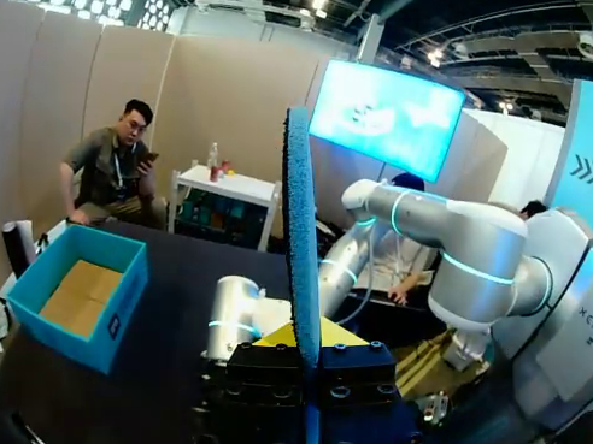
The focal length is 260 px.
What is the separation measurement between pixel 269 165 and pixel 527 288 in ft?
7.001

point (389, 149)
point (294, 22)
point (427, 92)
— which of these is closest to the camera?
point (427, 92)

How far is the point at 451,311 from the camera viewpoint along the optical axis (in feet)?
0.964

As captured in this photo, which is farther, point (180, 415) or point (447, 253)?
point (180, 415)

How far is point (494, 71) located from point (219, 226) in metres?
7.064

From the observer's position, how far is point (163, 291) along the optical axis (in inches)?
27.20

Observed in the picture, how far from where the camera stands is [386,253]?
4.641ft

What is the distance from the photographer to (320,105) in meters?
1.831

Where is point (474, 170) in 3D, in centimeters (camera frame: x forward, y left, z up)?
(205.4, -176.0, 52.0)

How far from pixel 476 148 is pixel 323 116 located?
1.540m

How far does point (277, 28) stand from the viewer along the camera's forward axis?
4.647 metres

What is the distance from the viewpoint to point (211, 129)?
2143mm

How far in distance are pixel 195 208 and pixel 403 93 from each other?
1706 millimetres

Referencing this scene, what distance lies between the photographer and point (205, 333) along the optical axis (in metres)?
0.611

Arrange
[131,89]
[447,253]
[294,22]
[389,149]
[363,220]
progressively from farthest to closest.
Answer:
[294,22] → [131,89] → [389,149] → [363,220] → [447,253]

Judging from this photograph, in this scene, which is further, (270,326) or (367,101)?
(367,101)

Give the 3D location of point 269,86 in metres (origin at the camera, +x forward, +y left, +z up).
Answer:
(1.981, 0.250, 1.178)

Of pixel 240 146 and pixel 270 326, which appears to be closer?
pixel 270 326

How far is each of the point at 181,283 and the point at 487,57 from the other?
6.918 metres

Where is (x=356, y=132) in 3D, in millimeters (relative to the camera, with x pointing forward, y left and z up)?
(1705, -419, 637)

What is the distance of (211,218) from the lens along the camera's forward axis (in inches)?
74.12

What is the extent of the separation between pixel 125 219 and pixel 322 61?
1.970m

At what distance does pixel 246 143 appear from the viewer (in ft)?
7.125
